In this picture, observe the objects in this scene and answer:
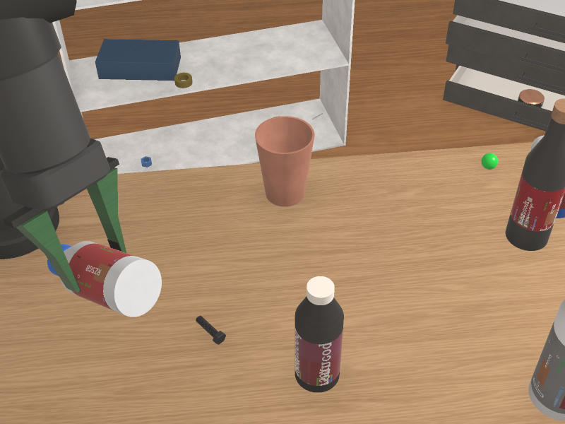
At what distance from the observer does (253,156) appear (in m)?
2.53

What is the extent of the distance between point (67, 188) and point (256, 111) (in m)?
2.11

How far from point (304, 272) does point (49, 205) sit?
0.52 metres

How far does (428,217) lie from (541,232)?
6.34 inches

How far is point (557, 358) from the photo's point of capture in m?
0.84

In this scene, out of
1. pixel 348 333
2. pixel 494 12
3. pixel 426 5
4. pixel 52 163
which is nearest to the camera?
pixel 52 163

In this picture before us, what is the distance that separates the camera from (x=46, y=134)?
583 mm

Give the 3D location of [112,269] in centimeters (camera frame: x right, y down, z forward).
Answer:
(-13.9, 4.7, 63.4)

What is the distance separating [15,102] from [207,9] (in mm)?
2732

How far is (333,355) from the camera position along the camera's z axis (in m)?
0.89

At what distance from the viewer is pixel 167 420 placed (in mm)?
907

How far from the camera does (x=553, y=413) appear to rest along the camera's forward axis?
2.946ft

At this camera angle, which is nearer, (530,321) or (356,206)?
(530,321)

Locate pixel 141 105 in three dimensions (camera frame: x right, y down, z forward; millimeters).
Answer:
(-497, -375, 2735)

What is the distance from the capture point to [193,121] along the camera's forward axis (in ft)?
8.76

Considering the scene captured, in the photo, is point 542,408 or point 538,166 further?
point 538,166

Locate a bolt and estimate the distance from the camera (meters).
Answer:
[211, 330], 0.984 meters

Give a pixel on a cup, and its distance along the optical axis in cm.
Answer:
(284, 166), 108.7 cm

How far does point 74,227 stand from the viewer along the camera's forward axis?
1131 millimetres
